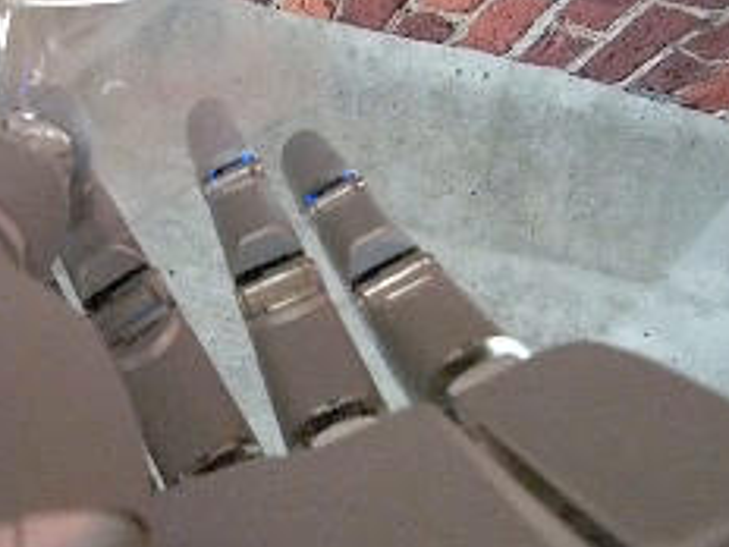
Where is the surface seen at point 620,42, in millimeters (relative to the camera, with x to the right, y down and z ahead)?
(249, -222, 860)

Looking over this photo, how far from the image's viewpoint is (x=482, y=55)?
0.958m

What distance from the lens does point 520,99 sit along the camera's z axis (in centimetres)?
96.6

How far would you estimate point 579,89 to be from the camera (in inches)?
38.89

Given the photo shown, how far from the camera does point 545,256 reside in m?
0.947

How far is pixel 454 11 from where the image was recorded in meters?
0.805

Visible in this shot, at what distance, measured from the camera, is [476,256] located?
3.025 ft

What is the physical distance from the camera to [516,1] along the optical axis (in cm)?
79.0

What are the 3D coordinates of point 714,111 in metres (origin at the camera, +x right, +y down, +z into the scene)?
(0.381, -0.171, 0.985)

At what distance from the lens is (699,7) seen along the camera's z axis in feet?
2.614

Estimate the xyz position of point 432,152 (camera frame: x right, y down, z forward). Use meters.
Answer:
(0.069, -0.135, 0.924)

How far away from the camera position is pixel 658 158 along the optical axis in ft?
3.297
